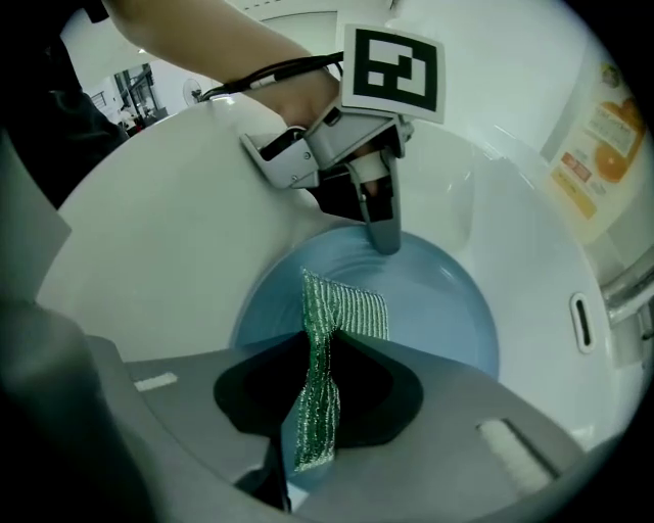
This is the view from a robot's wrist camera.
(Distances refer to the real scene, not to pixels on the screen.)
Prompt: Distance from pixel (200,154) to pixel (353,275)? Use a full sentence.
Response: Going straight from pixel (353,275) to pixel (200,154) covers 16.4 cm.

Prompt: Distance from pixel (215,291) to pixel (346,117)? Use a full sentence.
Response: Going straight from pixel (346,117) to pixel (215,291) covers 13.9 cm.

Prompt: Distance from pixel (249,296) to pixel (238,250)? Use a full sentence.
Response: Going straight from pixel (238,250) to pixel (249,296) covers 3.9 cm.

Prompt: Pixel (260,137) or pixel (346,117): which one is nearer the camera? Use a full sentence.
Response: Of pixel (260,137) and pixel (346,117), the lower depth value goes to pixel (346,117).

Prompt: What's the depth to pixel (249,296)? Use a full sentence.
Response: From the viewpoint of this photo, pixel (249,296) is 11.9 cm away.

